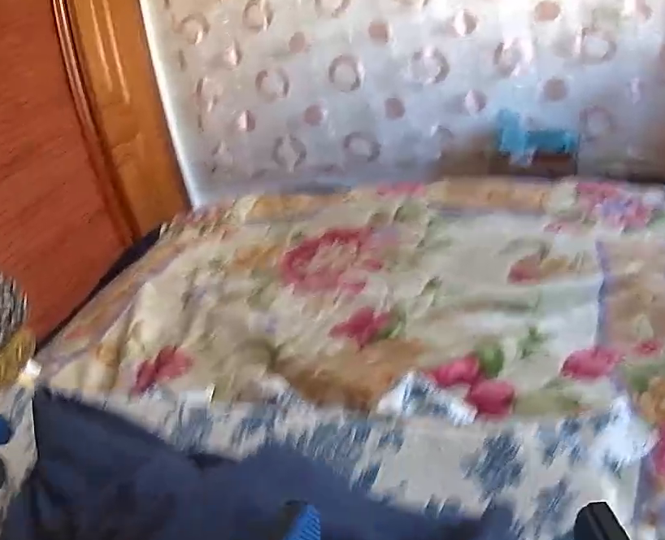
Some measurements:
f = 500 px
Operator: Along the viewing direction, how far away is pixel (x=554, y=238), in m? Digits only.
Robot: 0.987
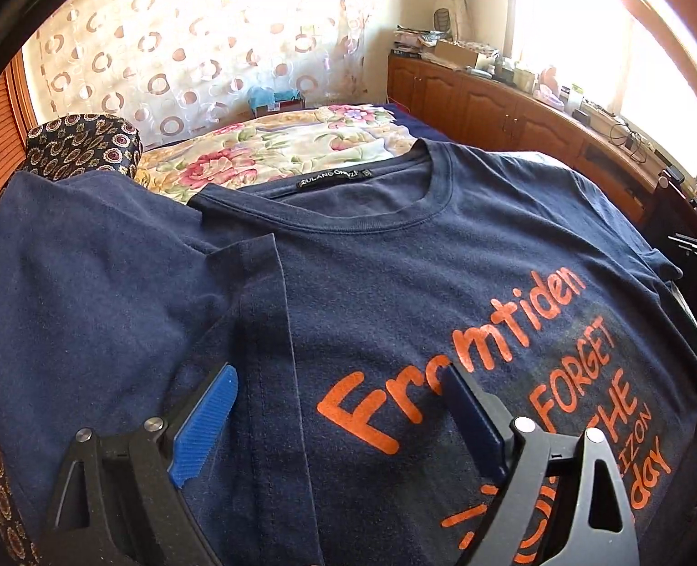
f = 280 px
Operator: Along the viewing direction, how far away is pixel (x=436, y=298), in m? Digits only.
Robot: 0.139
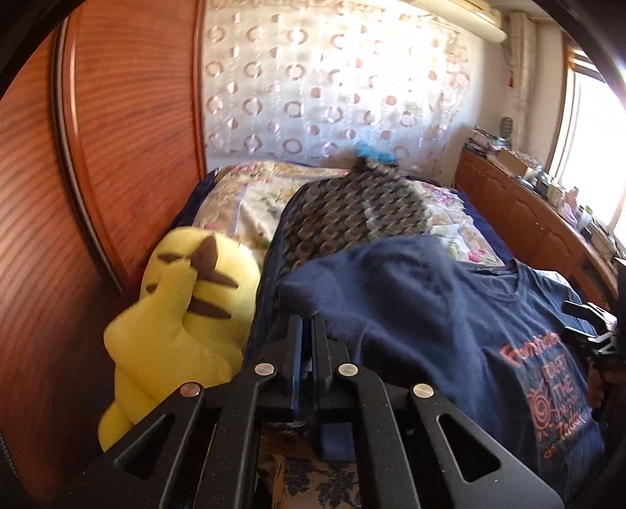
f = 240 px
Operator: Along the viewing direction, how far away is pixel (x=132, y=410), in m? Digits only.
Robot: 0.227
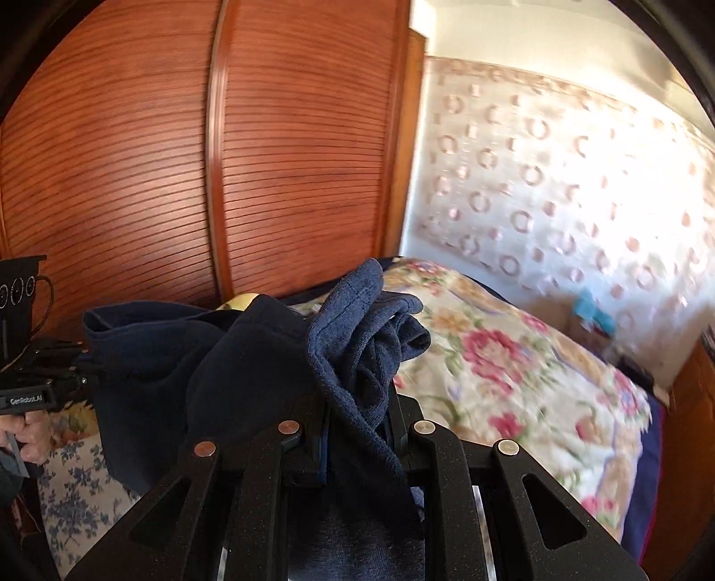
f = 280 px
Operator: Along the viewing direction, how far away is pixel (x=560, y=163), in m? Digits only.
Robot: 0.911
